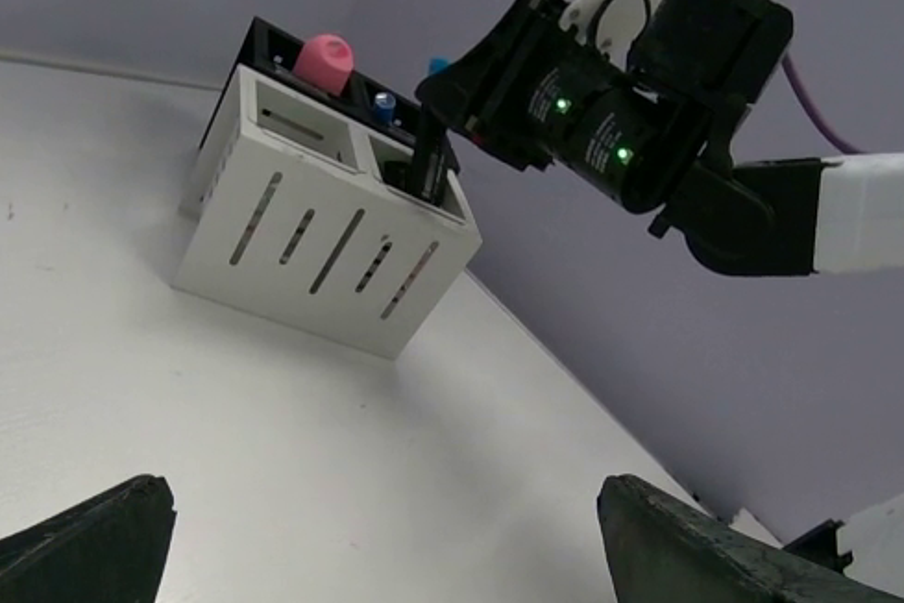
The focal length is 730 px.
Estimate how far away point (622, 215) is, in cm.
75.7
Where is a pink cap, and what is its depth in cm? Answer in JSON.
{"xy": [326, 58], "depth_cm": 56.1}
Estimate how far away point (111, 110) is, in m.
0.635
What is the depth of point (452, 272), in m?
0.549
